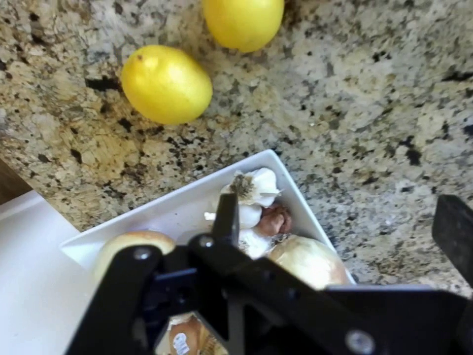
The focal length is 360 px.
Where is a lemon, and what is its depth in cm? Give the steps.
Position in the image: (166, 83)
Edge pixels: (142, 114), (188, 56)
Apparent span = √((188 − 142)² + (114 − 56)²) = 74 px
Real span ≈ 5.8 cm
Depth = focal length × real span ÷ apparent span = 360 × 5.8 ÷ 74 = 28.2 cm
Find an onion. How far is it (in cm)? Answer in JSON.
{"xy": [300, 254], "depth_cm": 36.6}
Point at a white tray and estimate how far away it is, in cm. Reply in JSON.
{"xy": [171, 215], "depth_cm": 39.8}
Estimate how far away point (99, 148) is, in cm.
36.7
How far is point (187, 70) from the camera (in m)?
0.272
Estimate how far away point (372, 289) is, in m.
0.097
